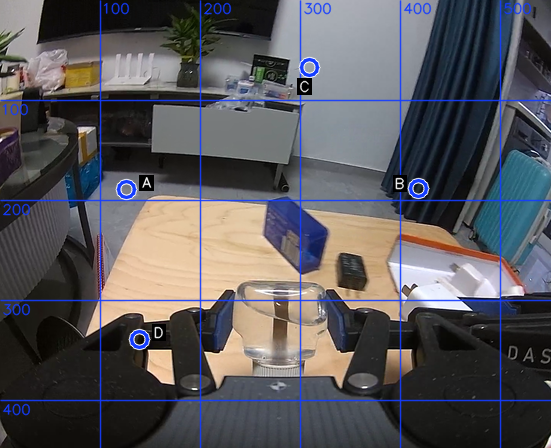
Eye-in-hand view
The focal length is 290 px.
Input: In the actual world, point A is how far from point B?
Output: They're about 4.7ft apart.
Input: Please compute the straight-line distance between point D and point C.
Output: 5.4ft
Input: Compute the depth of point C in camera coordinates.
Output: It's 4.6ft away.
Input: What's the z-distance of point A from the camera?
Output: Around 3.8ft.
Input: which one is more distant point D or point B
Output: Point B, by depth.
